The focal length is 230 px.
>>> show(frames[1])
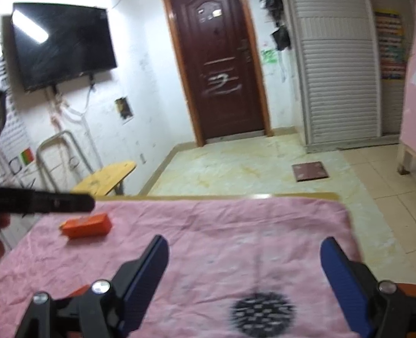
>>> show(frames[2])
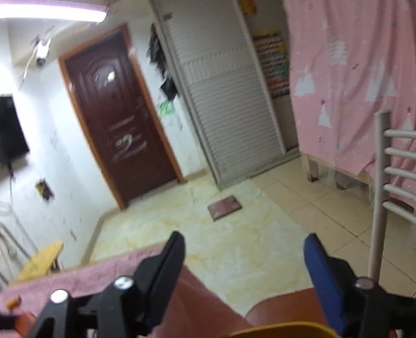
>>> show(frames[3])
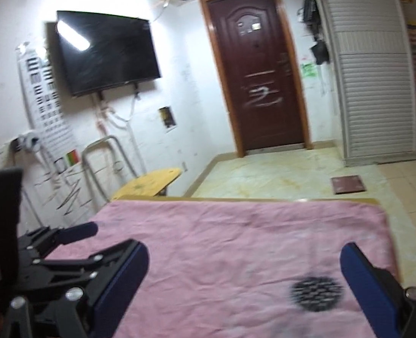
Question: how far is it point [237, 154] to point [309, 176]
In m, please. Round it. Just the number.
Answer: 1.1

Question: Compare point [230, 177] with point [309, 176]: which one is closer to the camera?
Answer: point [309, 176]

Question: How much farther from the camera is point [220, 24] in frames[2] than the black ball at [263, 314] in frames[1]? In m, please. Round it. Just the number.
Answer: 1.7

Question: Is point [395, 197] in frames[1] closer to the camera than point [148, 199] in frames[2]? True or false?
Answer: True.

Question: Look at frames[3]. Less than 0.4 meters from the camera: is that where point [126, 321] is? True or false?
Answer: True.

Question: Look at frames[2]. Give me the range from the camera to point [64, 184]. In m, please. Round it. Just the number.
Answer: 2.1

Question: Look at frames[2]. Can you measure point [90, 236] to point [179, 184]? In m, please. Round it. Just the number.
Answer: 1.2

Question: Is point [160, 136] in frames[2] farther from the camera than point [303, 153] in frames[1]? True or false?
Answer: True.

